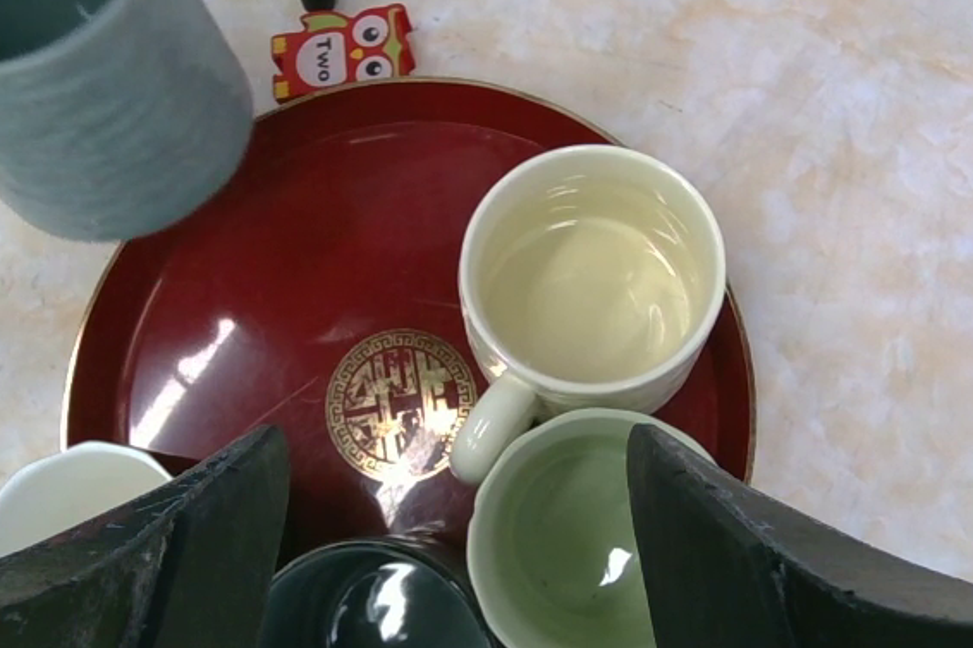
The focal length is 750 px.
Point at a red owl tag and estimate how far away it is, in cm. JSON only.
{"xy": [346, 50], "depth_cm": 36.6}
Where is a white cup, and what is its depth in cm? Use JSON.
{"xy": [93, 476], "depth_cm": 23.4}
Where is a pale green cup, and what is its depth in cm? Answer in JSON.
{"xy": [549, 545], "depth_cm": 26.7}
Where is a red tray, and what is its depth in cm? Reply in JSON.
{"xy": [275, 313], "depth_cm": 35.8}
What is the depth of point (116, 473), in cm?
23.2
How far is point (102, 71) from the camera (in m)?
0.218
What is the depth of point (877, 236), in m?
0.334
